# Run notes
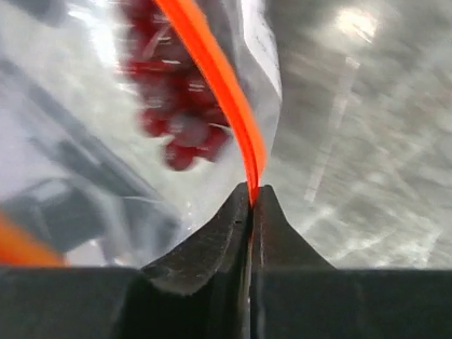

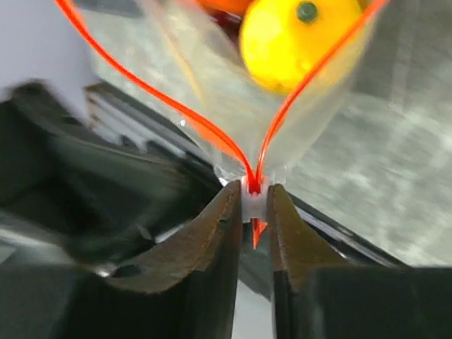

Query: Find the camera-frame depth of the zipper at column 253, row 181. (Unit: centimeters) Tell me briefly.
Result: Roughly 14.2 cm.
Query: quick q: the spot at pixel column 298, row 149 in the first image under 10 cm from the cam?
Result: No
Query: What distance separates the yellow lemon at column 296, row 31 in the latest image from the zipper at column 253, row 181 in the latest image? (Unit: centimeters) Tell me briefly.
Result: roughly 6.9 cm
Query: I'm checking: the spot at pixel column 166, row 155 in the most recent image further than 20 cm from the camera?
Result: Yes
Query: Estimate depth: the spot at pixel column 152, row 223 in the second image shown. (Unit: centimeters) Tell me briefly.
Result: 21.2 cm from the camera.
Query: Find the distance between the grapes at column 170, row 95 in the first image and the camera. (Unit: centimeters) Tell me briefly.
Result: Around 25.5 cm.
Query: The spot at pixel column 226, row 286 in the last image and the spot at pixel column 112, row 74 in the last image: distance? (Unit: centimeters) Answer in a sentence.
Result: They're about 54.3 cm apart.
